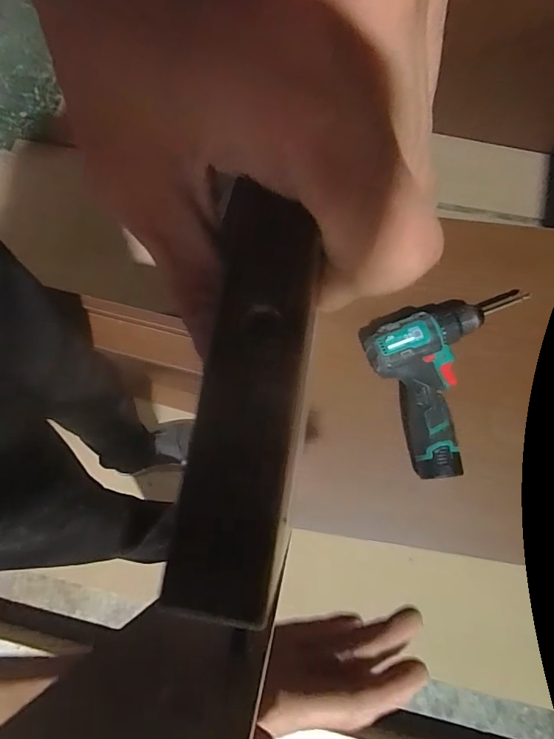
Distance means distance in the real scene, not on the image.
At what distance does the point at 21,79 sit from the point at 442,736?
2.202m

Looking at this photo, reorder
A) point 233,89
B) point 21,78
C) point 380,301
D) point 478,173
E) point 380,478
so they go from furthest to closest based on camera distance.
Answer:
1. point 21,78
2. point 478,173
3. point 380,301
4. point 380,478
5. point 233,89

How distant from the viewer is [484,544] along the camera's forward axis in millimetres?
514

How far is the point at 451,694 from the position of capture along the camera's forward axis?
0.982 m

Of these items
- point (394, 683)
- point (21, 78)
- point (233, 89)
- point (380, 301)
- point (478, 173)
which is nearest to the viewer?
point (233, 89)

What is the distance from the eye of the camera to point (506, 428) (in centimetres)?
57.4

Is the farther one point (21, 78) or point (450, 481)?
point (21, 78)

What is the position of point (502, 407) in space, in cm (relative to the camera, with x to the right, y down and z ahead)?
(30.2, 5.1, 58.4)

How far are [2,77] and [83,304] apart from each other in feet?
4.540

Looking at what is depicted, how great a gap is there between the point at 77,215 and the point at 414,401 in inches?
49.74

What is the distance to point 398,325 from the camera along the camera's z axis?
56.6 centimetres

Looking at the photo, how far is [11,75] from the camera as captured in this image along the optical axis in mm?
1479

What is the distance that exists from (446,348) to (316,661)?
404 millimetres

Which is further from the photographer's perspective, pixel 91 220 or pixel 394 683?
pixel 91 220

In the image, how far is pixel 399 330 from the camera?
559 mm

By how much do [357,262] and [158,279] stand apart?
1.370 metres

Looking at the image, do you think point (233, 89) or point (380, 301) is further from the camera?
point (380, 301)

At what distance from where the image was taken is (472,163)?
132.6 cm

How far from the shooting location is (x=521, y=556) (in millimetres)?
499

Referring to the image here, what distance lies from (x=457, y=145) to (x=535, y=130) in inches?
8.15

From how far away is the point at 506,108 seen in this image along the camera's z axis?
120.5 cm

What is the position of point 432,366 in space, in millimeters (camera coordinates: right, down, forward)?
(197, -4, 554)

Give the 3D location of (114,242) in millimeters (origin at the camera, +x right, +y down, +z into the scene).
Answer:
(-518, -405, 1398)
